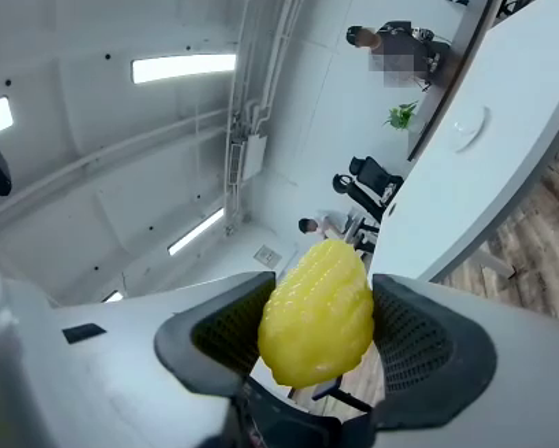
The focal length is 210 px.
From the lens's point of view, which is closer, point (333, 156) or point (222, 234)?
point (333, 156)

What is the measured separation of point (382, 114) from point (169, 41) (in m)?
3.240

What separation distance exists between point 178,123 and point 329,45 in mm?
2580

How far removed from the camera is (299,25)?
2.345 m

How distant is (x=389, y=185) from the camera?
263.7 cm

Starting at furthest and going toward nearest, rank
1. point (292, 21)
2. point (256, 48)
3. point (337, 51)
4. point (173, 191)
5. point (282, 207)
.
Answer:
point (282, 207) > point (173, 191) > point (256, 48) > point (337, 51) > point (292, 21)

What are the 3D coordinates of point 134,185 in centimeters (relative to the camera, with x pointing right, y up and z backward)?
(-226.9, 49.0, -300.3)

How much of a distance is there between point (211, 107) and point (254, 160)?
1.322 meters

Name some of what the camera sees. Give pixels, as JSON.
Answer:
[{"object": "yellow ridged corn cob", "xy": [315, 326]}]

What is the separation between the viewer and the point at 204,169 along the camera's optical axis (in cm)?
406.1

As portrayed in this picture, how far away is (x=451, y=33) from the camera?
1300 millimetres

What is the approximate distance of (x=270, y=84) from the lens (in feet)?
9.261

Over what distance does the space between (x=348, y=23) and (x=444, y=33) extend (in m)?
1.371

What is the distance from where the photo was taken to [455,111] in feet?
1.500

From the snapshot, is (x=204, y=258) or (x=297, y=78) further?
(x=204, y=258)

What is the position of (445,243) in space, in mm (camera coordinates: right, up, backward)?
(288, -48, -300)

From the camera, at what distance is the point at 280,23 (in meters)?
2.004

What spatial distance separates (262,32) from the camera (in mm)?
2534
